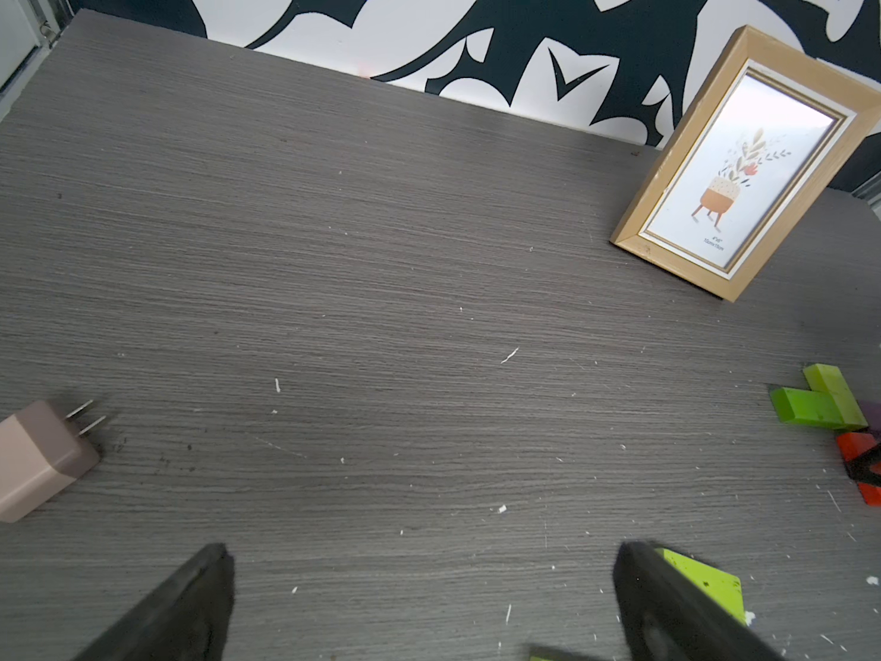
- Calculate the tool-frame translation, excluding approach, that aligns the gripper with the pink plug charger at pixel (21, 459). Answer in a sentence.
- Move 20.3 cm left and 5.4 cm down.
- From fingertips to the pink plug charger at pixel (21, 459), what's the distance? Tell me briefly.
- Estimated at 23.0 cm.
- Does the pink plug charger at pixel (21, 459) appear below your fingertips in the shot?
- No.
